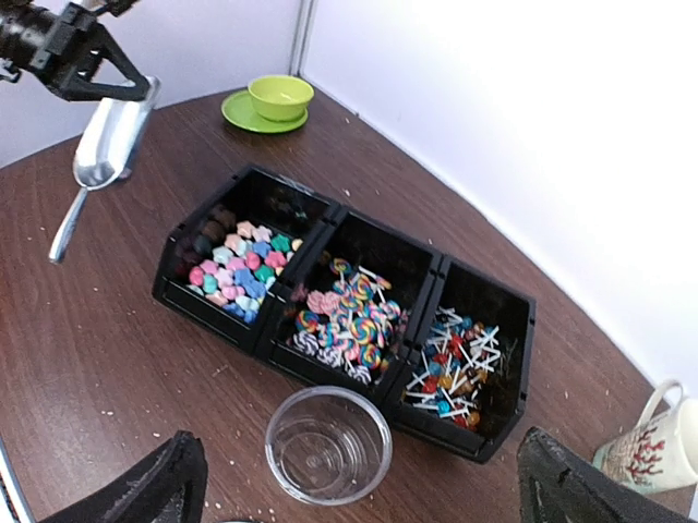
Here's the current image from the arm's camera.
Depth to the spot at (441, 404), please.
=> 34.0 centimeters.
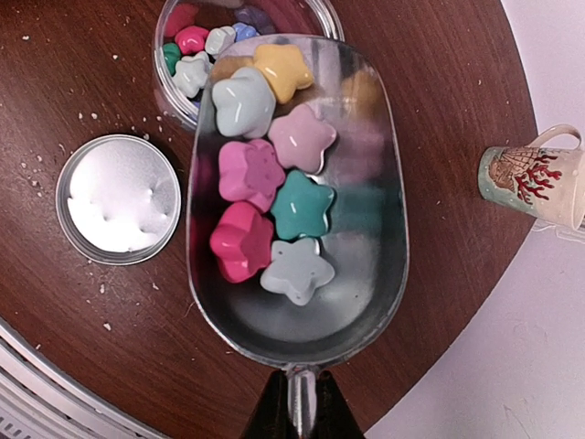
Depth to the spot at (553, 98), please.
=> 37.9 centimeters.
